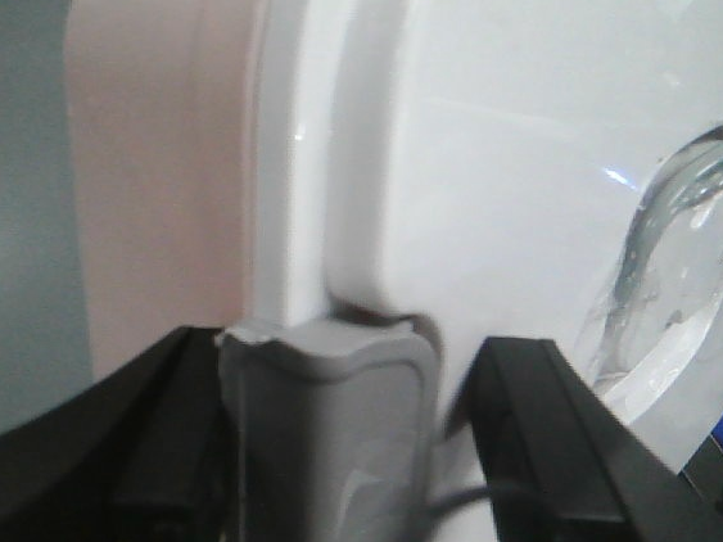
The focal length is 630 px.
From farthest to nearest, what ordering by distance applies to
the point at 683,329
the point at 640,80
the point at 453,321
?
the point at 683,329, the point at 640,80, the point at 453,321

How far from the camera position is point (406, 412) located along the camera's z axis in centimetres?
10.0

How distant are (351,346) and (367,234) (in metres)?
0.02

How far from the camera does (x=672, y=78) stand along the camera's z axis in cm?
14.5

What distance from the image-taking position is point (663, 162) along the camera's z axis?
163mm

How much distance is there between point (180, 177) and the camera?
9.7cm

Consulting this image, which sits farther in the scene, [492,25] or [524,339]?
[524,339]

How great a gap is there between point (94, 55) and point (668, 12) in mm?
111

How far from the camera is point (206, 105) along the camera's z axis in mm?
88

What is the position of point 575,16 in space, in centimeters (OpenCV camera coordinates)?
(3.7, -4.4, 10.7)

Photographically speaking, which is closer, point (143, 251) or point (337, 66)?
point (337, 66)

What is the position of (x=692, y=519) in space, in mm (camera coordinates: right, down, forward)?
(35, 26, 69)

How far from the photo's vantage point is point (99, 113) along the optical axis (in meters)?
0.10

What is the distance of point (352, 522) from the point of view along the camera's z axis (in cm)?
10.1

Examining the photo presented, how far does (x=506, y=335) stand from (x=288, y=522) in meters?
0.06

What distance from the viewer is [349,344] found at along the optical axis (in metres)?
0.09

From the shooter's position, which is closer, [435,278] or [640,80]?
[435,278]

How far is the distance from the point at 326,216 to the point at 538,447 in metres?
0.04

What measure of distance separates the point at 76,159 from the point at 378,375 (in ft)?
0.22

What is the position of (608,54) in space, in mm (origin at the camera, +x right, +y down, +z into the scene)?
(47, -41, 120)

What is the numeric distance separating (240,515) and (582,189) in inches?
3.73

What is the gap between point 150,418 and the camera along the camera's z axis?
87 millimetres

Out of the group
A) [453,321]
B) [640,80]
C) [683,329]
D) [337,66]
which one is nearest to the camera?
[337,66]
